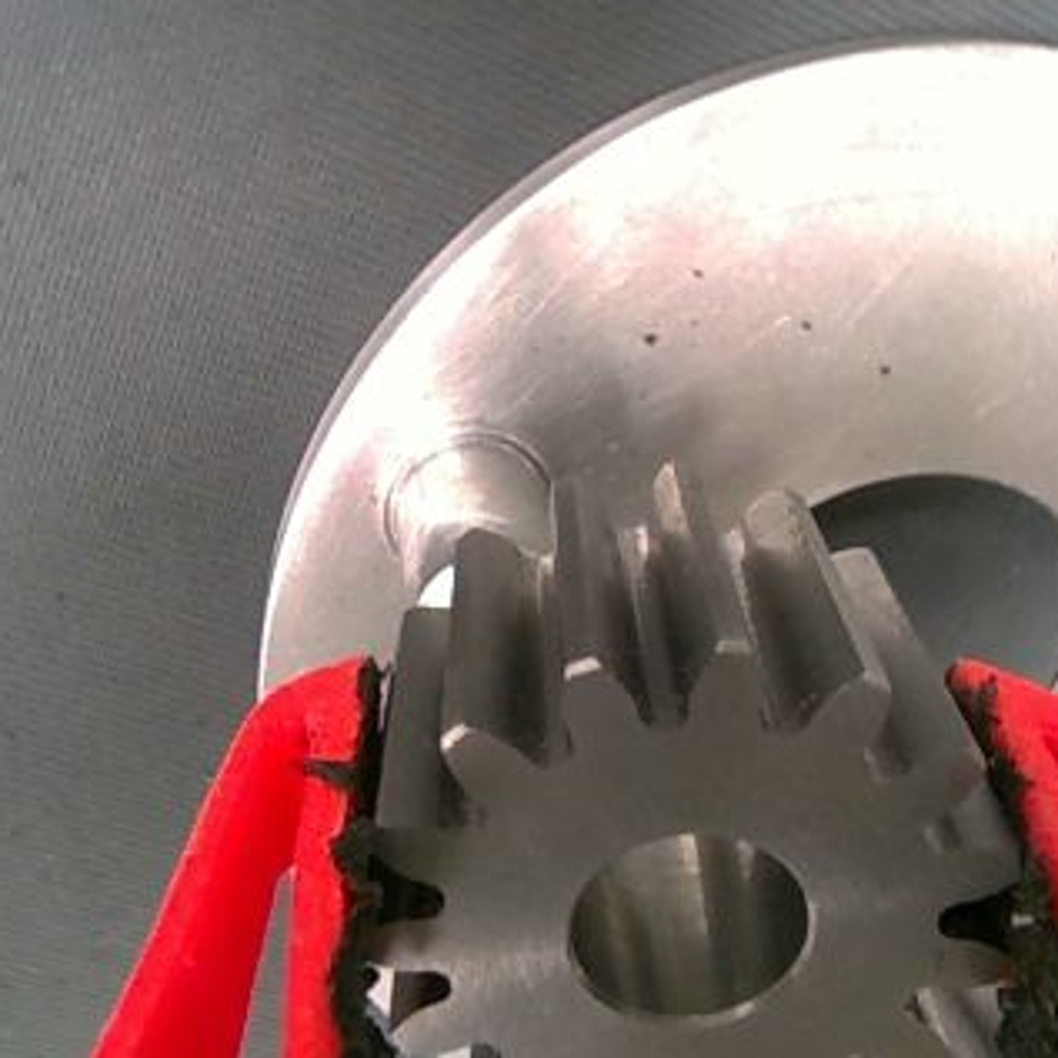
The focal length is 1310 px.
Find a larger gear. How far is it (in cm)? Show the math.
Location: (685, 799)
Opposite edges: (378, 814), (999, 814)
Apparent size = 999 − 378 = 621 px
True size ≈ 3.9 cm
Distance from the camera = focal length × true size ÷ apparent size = 1310 × 3.9 ÷ 621 = 8.2 cm
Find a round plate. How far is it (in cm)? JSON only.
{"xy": [826, 275], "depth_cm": 12.9}
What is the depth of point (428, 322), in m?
0.125
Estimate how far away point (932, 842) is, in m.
0.080
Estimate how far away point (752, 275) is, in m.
0.128
